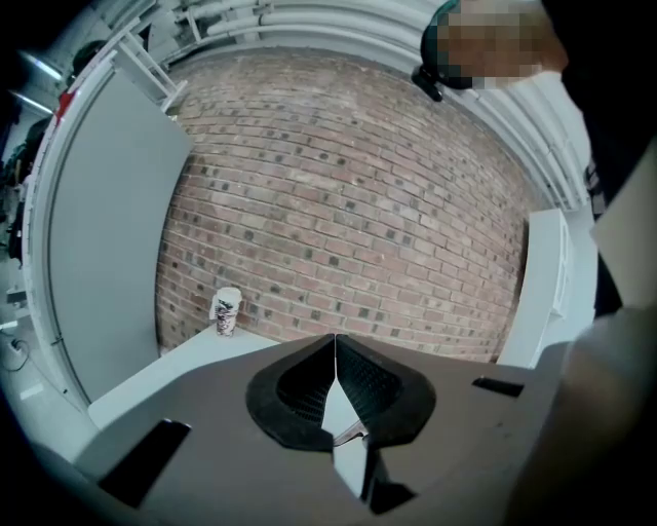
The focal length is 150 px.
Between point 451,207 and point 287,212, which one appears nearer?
point 287,212

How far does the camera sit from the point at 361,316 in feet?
2.026

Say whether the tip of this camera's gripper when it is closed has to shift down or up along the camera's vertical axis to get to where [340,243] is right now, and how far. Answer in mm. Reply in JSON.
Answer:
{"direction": "up", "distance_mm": 119}

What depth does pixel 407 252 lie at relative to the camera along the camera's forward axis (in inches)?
24.37

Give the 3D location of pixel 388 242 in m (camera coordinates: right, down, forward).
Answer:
(0.231, -0.074, 0.611)

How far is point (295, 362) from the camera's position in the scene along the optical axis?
2.72 inches

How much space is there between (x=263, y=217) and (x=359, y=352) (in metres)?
0.613

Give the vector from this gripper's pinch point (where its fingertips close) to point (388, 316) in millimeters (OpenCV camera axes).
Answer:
(236, 189, 516)

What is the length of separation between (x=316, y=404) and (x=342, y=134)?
0.824m

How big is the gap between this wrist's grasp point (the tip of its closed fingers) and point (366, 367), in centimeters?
3.9

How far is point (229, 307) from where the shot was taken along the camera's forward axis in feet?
1.548

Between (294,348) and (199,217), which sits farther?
(199,217)

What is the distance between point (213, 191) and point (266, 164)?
0.872ft

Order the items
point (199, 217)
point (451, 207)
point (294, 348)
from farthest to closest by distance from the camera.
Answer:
point (451, 207) → point (199, 217) → point (294, 348)

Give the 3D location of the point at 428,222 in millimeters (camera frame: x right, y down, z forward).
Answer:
(433, -173, 621)

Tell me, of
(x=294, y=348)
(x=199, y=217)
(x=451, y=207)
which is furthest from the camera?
(x=451, y=207)

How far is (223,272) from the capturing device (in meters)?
0.571

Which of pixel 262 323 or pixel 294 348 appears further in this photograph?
pixel 262 323

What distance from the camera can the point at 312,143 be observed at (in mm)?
568

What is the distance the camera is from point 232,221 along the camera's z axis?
0.563 metres

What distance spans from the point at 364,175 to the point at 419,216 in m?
0.296

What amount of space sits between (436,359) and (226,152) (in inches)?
35.58

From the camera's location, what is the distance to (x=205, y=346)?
15.58 inches

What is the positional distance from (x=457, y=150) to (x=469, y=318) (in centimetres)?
95.3

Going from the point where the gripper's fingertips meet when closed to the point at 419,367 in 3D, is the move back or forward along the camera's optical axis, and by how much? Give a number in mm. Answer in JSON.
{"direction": "back", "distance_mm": 48}

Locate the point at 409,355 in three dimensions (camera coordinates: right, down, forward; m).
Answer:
(0.043, 0.054, 0.074)

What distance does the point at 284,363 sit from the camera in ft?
0.222
